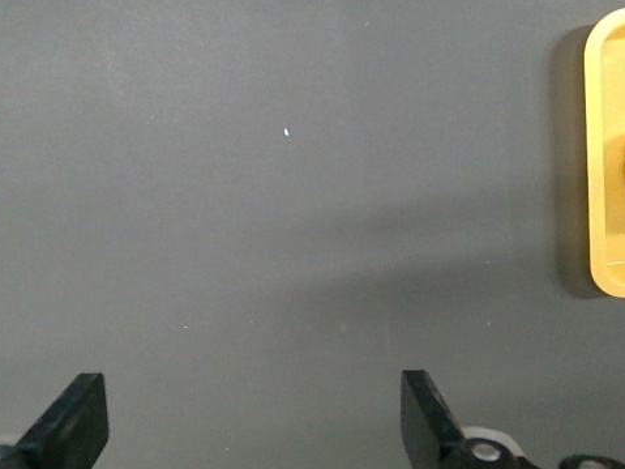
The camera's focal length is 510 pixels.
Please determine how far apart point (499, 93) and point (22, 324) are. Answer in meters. approximately 0.526 m
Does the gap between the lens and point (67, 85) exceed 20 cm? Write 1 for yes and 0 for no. 1
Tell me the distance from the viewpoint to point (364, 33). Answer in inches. approximately 18.1 in
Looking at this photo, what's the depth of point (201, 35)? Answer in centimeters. approximately 45.3 cm
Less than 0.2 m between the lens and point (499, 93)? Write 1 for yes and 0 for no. 0
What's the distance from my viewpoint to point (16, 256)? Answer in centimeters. approximately 49.2 cm
